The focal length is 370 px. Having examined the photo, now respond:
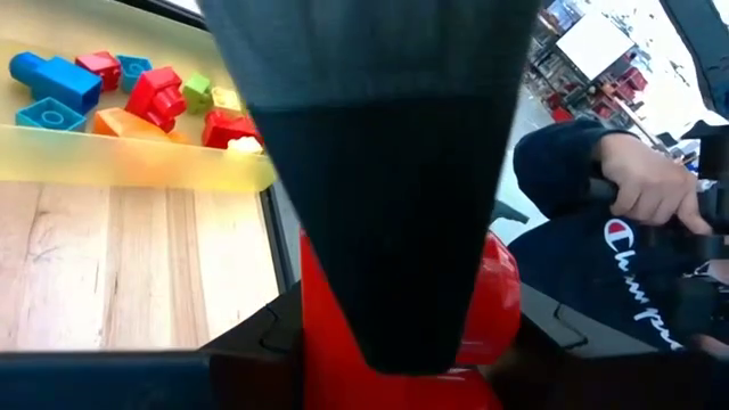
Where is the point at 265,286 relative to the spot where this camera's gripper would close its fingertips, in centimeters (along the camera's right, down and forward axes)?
(-10.7, 5.5, 24.2)

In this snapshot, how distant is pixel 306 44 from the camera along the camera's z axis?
0.033m

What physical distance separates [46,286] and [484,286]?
0.306 meters

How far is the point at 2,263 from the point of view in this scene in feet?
0.801

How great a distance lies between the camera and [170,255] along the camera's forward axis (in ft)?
1.031

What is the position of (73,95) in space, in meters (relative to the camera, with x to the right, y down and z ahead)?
(-0.257, -0.099, 0.318)

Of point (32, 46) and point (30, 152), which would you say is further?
point (32, 46)

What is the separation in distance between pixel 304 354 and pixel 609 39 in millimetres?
5376

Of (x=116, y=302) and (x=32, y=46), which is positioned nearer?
(x=116, y=302)

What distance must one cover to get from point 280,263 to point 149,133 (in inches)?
6.76

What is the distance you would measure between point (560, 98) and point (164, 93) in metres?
5.167

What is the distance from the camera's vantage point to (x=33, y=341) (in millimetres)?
231

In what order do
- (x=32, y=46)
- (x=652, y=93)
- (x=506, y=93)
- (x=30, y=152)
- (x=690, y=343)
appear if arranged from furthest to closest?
(x=652, y=93)
(x=690, y=343)
(x=32, y=46)
(x=30, y=152)
(x=506, y=93)

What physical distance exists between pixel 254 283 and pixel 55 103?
0.745ft

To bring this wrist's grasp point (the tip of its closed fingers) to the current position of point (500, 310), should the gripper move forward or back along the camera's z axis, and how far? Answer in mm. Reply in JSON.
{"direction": "back", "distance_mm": 40}

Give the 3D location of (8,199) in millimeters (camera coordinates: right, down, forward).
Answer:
(-263, -6, 267)

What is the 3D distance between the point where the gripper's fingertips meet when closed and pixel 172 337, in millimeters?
245

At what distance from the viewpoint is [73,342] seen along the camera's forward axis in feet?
0.795

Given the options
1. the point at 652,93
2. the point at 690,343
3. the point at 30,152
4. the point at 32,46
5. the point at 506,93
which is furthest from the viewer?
the point at 652,93

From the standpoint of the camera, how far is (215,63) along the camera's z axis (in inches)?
18.04

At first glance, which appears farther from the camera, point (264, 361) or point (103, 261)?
point (103, 261)

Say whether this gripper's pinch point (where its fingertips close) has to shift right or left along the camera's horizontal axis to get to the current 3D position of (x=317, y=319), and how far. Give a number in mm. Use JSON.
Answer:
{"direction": "left", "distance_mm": 20}

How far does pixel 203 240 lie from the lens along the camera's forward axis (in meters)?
0.340

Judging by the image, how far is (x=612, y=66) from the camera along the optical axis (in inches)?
165.22

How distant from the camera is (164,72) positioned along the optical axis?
1.144ft

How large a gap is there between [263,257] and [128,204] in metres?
0.127

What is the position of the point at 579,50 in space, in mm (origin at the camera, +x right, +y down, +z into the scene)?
(2558, -1907, 4416)
